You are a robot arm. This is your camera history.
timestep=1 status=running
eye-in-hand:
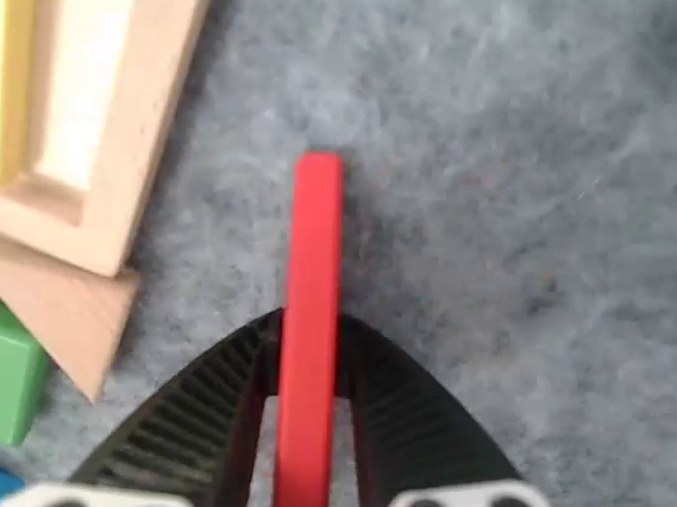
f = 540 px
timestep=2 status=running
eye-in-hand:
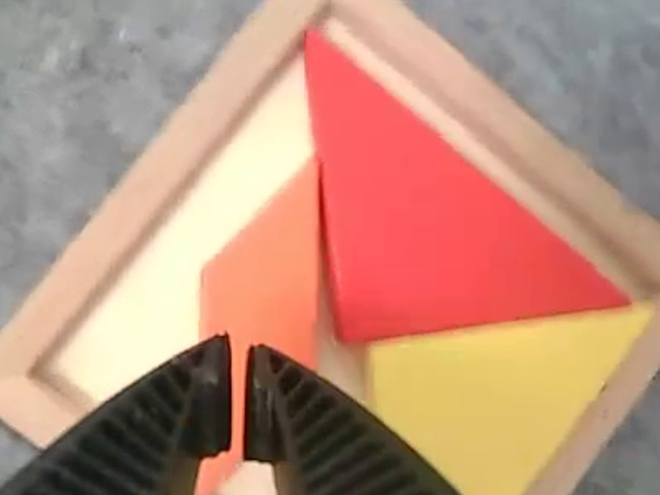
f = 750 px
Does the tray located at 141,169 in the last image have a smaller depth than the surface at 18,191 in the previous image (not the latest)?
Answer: Nope
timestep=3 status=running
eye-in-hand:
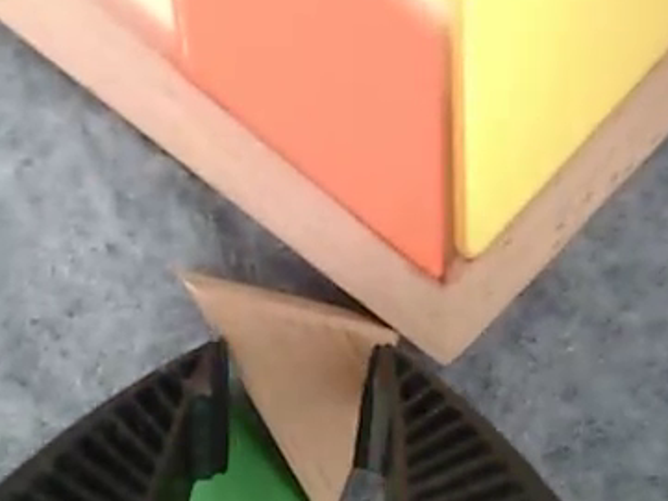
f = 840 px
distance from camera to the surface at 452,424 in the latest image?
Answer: 4 in
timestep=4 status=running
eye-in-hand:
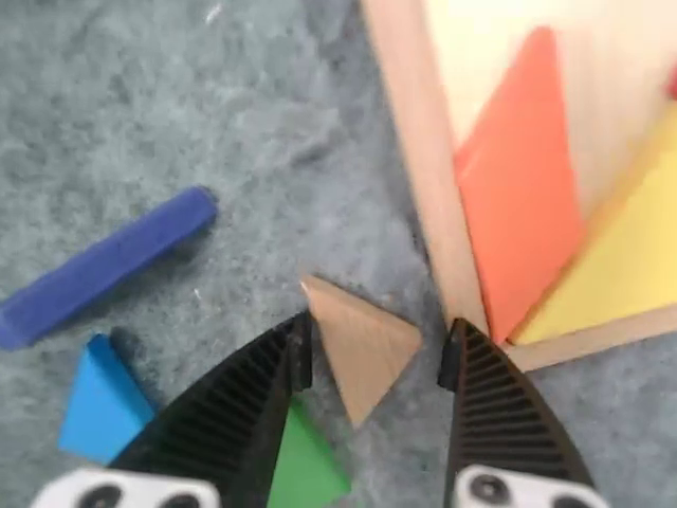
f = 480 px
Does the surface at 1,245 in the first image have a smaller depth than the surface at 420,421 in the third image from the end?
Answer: Yep
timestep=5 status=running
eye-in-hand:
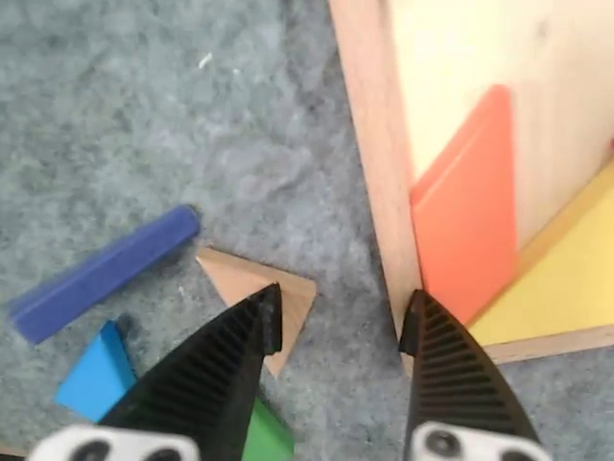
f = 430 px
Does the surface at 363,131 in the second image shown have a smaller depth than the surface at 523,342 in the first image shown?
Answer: Nope
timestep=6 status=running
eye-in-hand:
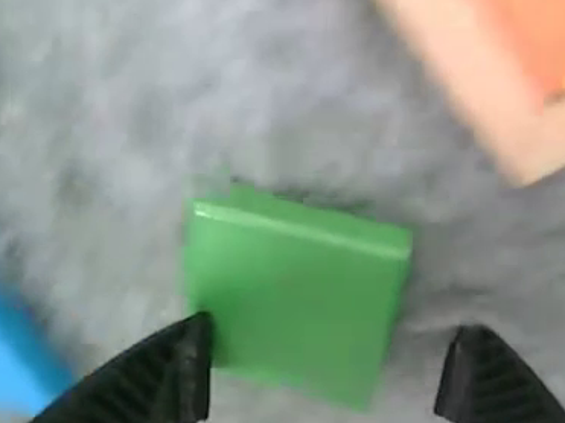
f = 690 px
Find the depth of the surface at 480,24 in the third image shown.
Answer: 5 in
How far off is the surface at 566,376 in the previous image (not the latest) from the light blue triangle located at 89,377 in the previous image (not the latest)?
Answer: 6 in
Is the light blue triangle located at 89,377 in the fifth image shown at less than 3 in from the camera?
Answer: Nope
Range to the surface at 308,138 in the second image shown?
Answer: 7 in
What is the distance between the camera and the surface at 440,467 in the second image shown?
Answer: 7 in
